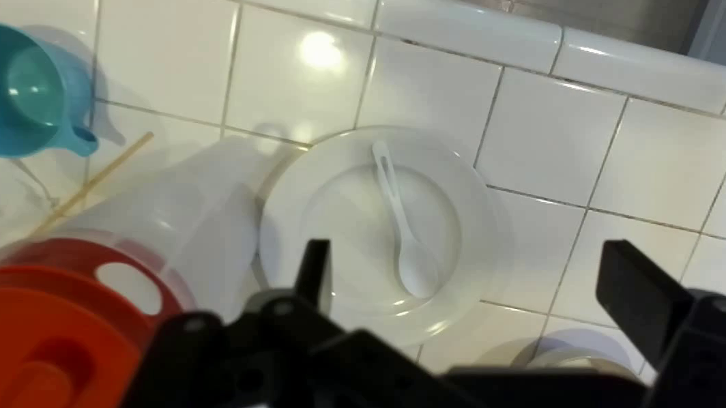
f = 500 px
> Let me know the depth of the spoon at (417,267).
It's about 45.2 cm away.
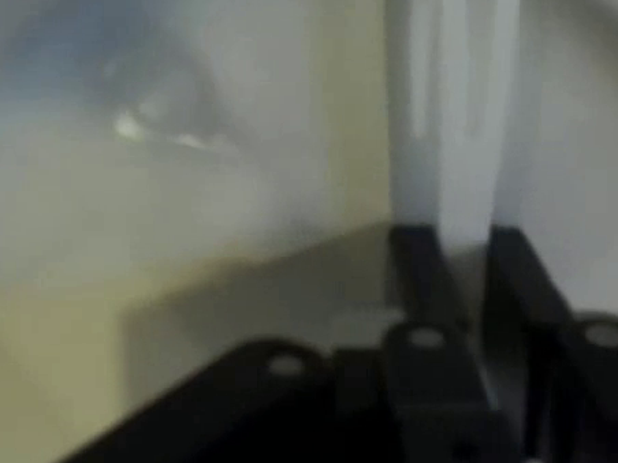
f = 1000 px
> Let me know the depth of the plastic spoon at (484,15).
It's about 15.6 cm away.
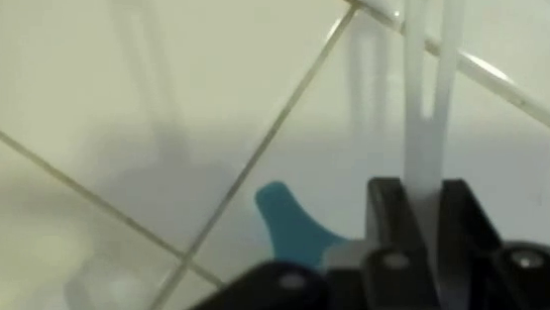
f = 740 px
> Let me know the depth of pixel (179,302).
It's about 24.7 cm away.
